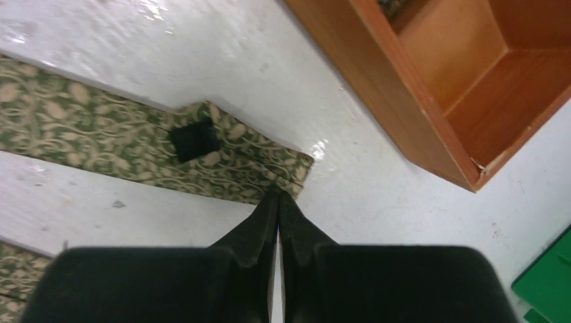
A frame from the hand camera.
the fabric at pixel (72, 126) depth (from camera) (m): 0.117
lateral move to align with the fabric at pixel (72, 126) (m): 0.083 to the left
